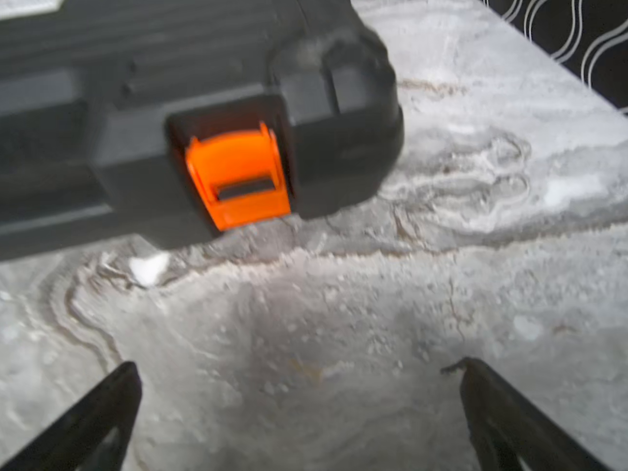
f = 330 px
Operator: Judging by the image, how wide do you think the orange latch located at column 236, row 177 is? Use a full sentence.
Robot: Side to side, the width of the orange latch located at column 236, row 177 is about 1.5 inches.
